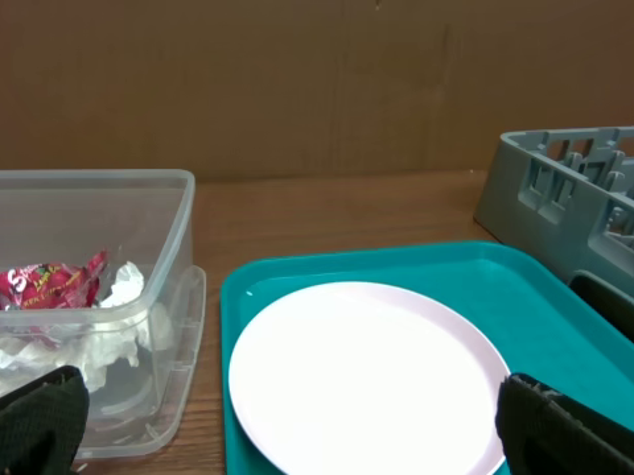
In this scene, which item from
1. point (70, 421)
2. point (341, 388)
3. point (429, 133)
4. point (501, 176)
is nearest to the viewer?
point (70, 421)

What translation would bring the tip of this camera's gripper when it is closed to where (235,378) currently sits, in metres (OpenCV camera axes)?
(-0.047, 0.057, 0.180)

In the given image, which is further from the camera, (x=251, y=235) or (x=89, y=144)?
(x=89, y=144)

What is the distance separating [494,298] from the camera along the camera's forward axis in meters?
0.394

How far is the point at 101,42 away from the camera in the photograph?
48.8 centimetres

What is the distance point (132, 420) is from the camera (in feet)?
0.858

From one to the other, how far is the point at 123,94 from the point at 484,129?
502 mm

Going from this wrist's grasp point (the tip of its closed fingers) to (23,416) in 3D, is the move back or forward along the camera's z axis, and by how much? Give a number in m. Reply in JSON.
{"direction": "back", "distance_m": 0.025}

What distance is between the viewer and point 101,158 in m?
0.558

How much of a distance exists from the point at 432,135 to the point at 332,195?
0.596ft

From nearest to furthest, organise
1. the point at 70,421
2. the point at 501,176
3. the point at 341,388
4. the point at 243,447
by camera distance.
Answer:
the point at 70,421 < the point at 243,447 < the point at 341,388 < the point at 501,176

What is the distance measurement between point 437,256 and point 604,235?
0.460 ft

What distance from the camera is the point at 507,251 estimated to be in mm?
439

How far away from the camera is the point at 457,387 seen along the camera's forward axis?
296mm

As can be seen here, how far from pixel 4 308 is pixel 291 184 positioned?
401 mm

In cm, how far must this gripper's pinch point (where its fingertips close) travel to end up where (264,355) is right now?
21.7

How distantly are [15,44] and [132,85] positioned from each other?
13.3 centimetres

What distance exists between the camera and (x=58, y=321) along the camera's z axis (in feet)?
0.652

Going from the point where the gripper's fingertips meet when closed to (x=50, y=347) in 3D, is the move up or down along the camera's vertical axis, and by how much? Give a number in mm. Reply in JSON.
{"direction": "down", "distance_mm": 27}

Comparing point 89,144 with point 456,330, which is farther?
point 89,144

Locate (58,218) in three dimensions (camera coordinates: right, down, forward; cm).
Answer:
(-22.3, -1.7, 35.8)

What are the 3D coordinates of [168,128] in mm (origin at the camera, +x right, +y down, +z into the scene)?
(-195, -143, 553)

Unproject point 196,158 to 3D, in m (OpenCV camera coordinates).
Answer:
(-0.166, -0.108, 0.580)

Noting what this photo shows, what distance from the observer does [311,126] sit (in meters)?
0.587

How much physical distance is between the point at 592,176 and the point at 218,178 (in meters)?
0.482

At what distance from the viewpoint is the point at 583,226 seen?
0.388 m

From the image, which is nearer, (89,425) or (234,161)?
(89,425)
